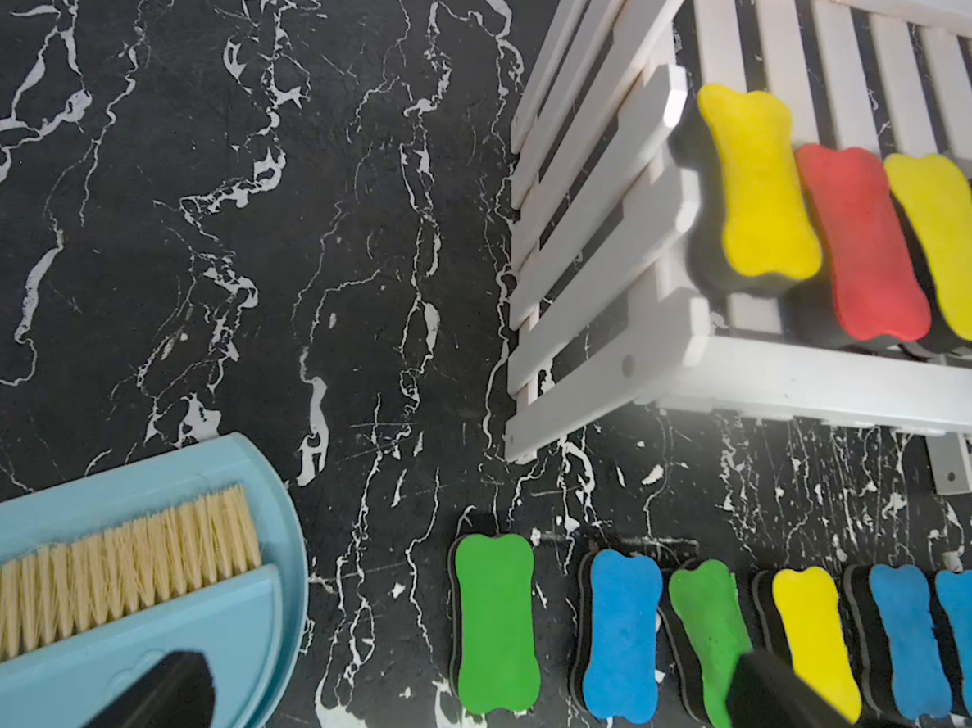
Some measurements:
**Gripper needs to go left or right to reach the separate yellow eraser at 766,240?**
right

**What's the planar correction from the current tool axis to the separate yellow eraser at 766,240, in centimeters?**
right 9.6, then up 4.2

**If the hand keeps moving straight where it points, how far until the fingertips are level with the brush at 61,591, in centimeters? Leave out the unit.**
10.4

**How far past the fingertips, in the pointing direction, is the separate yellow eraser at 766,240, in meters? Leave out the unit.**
0.116

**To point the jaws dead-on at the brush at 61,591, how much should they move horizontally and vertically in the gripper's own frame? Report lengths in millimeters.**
left 173, then down 94

